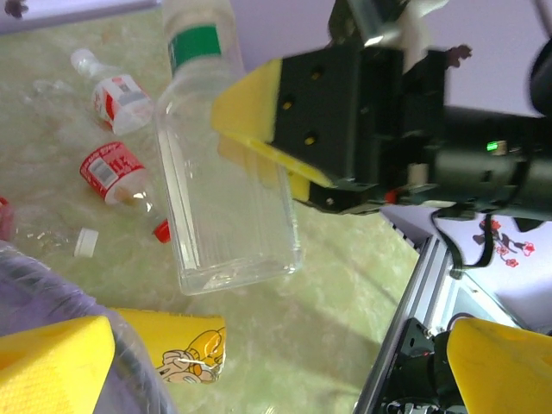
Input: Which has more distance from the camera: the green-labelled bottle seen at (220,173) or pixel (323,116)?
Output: The green-labelled bottle seen at (220,173)
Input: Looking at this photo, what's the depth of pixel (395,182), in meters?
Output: About 0.16 meters
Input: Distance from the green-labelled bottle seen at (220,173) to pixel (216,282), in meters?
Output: About 0.05 meters
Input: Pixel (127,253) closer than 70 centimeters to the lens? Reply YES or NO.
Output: YES
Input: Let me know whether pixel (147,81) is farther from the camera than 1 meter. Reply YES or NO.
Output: NO
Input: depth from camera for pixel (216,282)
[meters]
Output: About 0.17 meters
